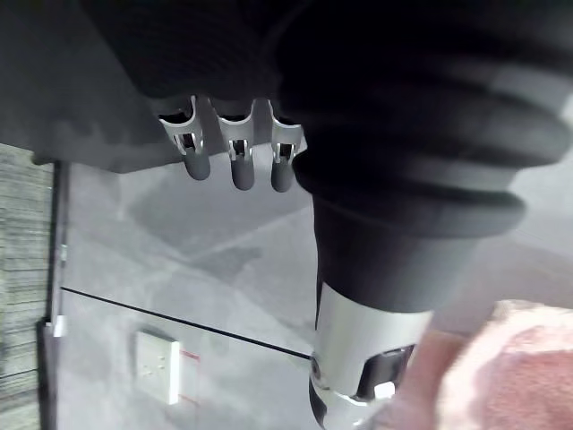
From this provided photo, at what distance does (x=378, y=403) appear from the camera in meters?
0.082

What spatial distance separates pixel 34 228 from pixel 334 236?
72.5 cm

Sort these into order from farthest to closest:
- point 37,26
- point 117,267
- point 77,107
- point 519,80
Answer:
point 117,267 → point 77,107 → point 37,26 → point 519,80

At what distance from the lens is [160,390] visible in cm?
37.2

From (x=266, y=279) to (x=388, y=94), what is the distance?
25.5 cm

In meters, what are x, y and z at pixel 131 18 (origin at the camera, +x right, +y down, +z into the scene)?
(-0.037, -0.047, 0.061)

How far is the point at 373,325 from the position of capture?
63mm

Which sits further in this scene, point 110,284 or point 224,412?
point 110,284

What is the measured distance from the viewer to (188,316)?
0.350 m

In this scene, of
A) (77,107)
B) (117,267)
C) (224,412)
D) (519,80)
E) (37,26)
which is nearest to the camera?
(519,80)

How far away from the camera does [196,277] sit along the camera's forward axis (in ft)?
1.134

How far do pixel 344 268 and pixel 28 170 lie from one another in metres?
0.737

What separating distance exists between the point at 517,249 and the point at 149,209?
43.2cm

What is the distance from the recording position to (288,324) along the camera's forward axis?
0.881ft

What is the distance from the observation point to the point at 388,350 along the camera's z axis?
0.221ft

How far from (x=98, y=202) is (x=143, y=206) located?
0.147 metres

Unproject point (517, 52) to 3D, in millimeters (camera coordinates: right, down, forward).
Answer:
(34, -26, 40)

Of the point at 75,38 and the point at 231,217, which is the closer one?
the point at 75,38

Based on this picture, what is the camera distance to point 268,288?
284mm

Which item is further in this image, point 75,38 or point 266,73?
point 75,38

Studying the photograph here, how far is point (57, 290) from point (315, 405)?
2.201 feet

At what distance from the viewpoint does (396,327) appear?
62 mm

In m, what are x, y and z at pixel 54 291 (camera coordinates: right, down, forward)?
(-0.492, 0.135, 0.549)
